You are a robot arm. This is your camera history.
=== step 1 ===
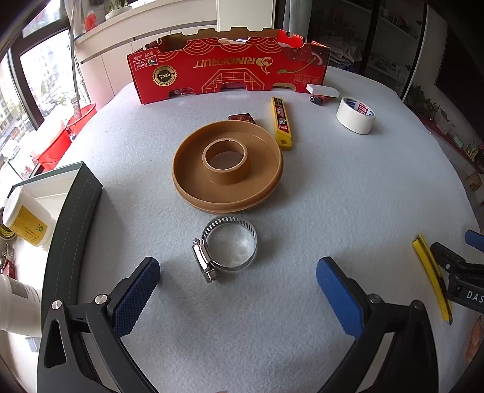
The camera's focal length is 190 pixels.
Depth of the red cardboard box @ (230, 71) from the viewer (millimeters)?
208mm.
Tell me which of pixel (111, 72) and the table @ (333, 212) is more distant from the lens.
Pixel (111, 72).
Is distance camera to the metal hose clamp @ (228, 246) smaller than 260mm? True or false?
True.
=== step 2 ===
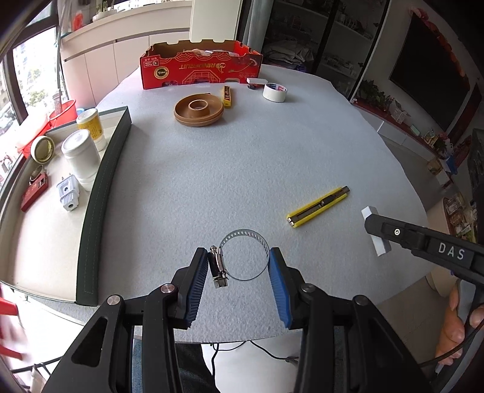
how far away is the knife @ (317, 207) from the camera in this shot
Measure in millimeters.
213mm.
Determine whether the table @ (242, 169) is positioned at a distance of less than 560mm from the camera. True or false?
True.
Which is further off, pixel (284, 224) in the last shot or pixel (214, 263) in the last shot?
Pixel (284, 224) in the last shot.
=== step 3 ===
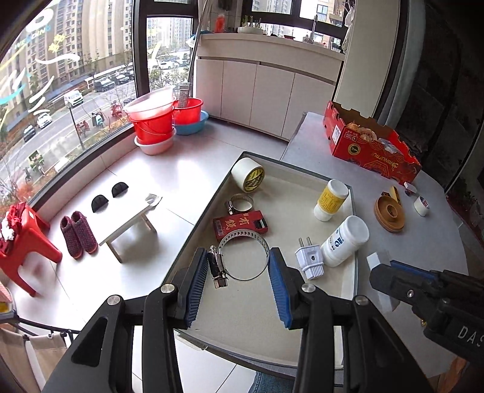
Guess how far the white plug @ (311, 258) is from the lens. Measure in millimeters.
210mm.
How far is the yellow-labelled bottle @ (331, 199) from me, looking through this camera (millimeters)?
233mm.
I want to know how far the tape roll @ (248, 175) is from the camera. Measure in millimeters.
262mm.
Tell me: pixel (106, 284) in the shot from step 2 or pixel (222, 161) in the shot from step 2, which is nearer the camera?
Pixel (106, 284) in the shot from step 2.
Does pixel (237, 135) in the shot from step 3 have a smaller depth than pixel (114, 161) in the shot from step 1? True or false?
False.
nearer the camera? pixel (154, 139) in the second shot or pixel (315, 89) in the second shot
Pixel (154, 139) in the second shot.
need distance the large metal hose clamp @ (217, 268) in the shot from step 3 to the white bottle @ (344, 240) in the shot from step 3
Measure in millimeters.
149mm.
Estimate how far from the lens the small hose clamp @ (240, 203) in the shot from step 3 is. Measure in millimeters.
281mm.
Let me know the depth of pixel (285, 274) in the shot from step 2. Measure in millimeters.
90mm.
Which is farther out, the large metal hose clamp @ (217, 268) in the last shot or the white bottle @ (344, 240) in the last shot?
The white bottle.
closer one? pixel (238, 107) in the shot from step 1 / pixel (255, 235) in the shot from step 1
Pixel (255, 235) in the shot from step 1.
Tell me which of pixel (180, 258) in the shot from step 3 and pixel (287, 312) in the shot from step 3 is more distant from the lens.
Pixel (180, 258) in the shot from step 3.
